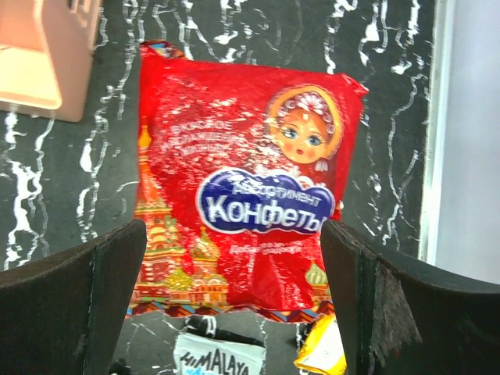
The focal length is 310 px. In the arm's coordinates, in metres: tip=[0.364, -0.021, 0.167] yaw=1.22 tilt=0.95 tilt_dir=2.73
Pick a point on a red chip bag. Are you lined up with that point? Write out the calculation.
Red chip bag: at (247, 144)
Going straight down, the gripper lands at: (225, 218)
Error right in the picture ≈ 0.017 m
Error up in the picture ≈ 0.061 m
Picture right, in the arm's axes = (cos(yaw), sin(yaw)) = (cos(1.22), sin(1.22)) = (0.344, 0.939)
Picture up, in the arm's axes = (-sin(yaw), cos(yaw)) = (-0.939, 0.344)
Move = error right × picture right + error up × picture up = 0.017 × (0.344, 0.939) + 0.061 × (-0.939, 0.344) = (-0.051, 0.037) m
Target = tip + move = (0.364, -0.021) + (-0.051, 0.037) = (0.313, 0.016) m
Length of the move = √((-0.051)² + 0.037²) = 0.063 m
Lined up (within 0.02 m)? 0.063 ≥ 0.02, so no
